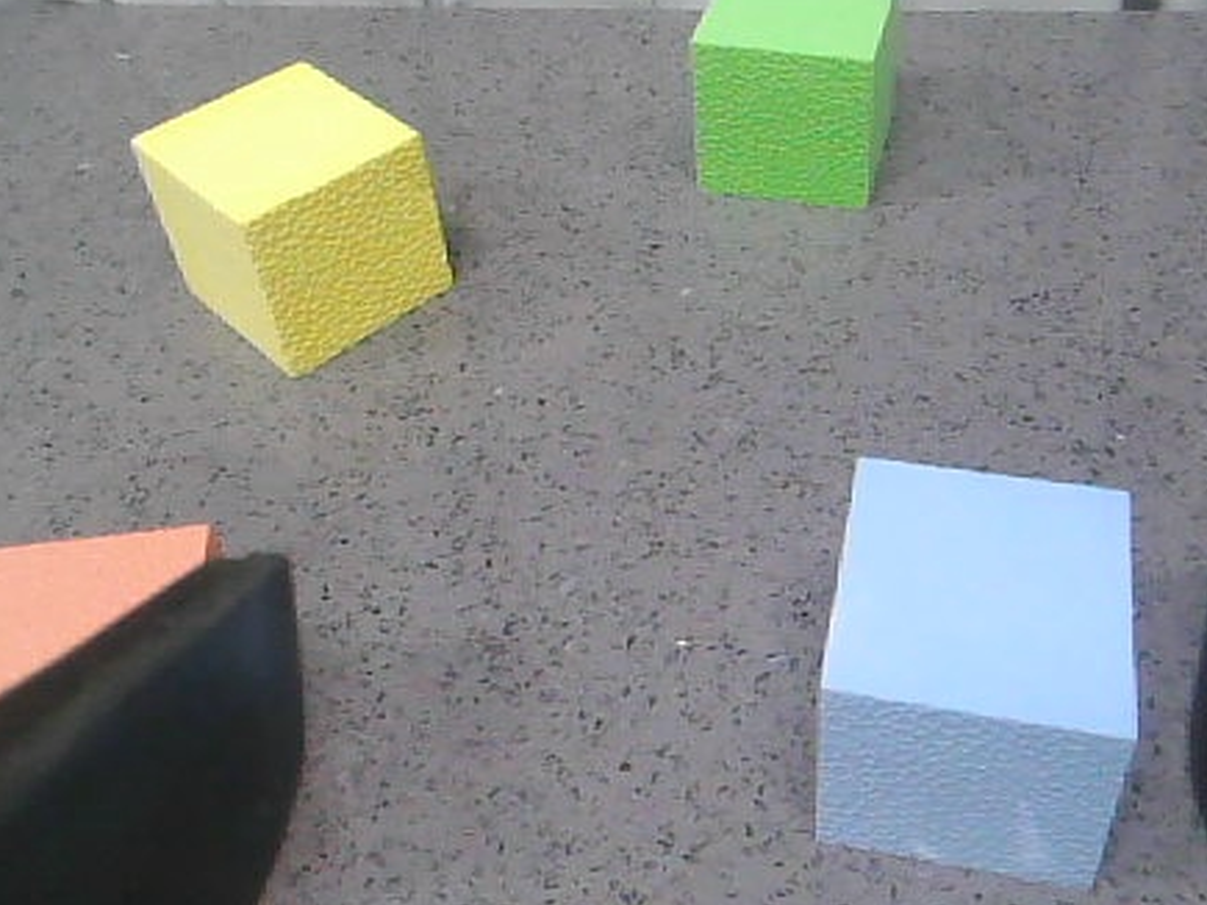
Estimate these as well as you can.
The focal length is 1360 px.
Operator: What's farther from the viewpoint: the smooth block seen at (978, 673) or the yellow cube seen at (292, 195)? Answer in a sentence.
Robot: Of the smooth block seen at (978, 673) and the yellow cube seen at (292, 195), the camera is farther from the yellow cube.
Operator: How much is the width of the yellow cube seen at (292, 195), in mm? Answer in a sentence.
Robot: The physical width of the yellow cube seen at (292, 195) comes out to 86 mm.
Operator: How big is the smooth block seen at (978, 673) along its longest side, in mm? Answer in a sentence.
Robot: Lengthwise, the smooth block seen at (978, 673) comes in at around 84 mm.
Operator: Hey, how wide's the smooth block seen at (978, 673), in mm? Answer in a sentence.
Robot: For the smooth block seen at (978, 673), the width is 59 mm.
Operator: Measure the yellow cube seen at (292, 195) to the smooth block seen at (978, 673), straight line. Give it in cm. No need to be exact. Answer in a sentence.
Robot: A straight line from the yellow cube seen at (292, 195) to the smooth block seen at (978, 673) would be 23 cm long.
